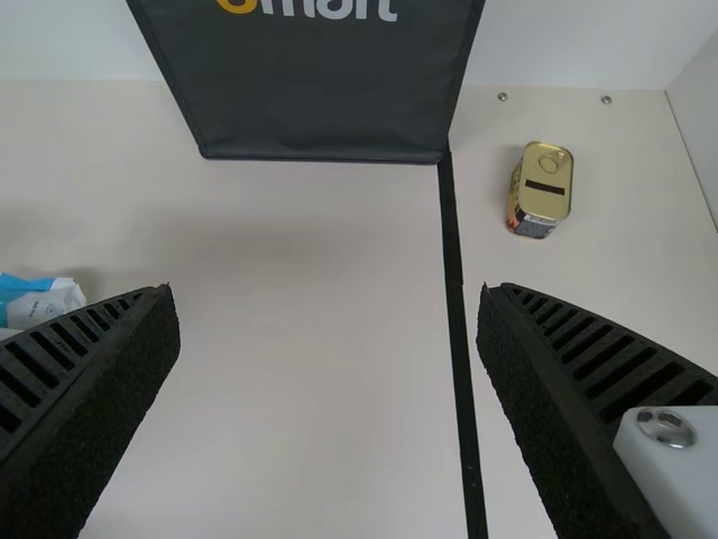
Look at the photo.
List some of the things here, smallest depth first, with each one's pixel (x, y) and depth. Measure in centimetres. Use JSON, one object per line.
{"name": "blue and white packet", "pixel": [24, 304], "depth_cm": 38.3}
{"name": "gold tin can", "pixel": [541, 185], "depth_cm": 47.0}

